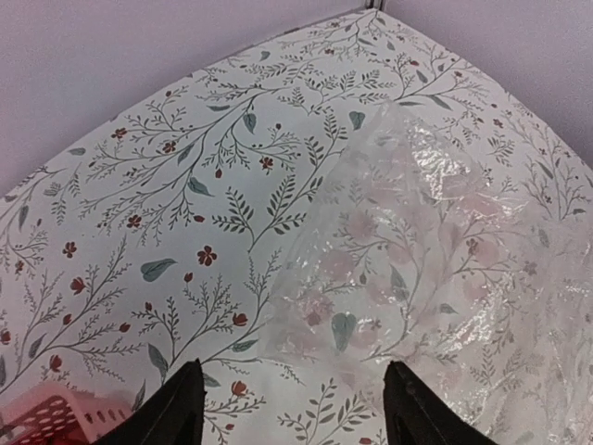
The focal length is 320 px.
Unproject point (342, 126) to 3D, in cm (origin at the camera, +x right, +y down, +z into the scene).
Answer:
(5.3, -9.9, 33.0)

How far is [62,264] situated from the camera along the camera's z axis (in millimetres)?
242

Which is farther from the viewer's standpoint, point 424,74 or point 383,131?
point 424,74

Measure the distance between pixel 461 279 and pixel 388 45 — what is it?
36.3 cm

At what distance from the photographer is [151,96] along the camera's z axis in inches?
13.76

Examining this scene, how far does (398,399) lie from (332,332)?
0.507 feet

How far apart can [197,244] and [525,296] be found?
312 millimetres

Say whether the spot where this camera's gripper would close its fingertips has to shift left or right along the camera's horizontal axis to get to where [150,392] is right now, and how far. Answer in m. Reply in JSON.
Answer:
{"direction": "left", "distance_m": 0.109}

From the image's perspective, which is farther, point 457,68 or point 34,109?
point 457,68

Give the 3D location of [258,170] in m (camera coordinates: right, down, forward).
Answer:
(-0.033, -0.046, 0.298)

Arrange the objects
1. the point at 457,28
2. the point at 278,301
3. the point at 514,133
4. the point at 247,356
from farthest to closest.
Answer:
the point at 457,28 → the point at 514,133 → the point at 278,301 → the point at 247,356

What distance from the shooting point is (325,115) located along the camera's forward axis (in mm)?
337

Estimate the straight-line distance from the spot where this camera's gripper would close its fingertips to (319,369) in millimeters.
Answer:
137

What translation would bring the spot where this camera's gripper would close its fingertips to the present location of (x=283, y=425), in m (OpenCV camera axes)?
(-0.008, 0.098, 0.101)

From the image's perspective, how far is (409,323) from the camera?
0.233 meters

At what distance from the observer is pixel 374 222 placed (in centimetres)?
27.6

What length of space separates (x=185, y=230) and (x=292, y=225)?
0.093 meters

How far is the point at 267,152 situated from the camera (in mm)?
309

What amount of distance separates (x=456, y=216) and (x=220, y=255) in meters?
0.224

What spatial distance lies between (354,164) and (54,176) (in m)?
0.335

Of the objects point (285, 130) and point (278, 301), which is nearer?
point (278, 301)

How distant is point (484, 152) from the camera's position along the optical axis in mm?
326

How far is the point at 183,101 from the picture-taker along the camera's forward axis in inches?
13.54

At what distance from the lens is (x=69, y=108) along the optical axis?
29.3cm

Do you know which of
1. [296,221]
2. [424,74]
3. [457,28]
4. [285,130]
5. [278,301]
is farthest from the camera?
[457,28]

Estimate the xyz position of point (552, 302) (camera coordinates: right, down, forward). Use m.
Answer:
(0.264, 0.086, 0.239)

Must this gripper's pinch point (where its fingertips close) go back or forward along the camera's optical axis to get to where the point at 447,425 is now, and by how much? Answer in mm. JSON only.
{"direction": "back", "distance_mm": 38}
